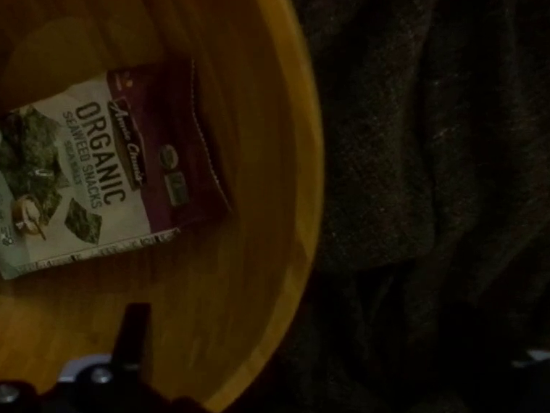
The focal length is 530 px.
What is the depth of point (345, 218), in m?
0.32
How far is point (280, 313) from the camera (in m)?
0.19
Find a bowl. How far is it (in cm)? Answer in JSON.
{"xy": [219, 279], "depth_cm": 27.5}
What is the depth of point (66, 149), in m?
0.28
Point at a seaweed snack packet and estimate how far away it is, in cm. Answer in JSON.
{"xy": [99, 178], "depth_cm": 27.9}
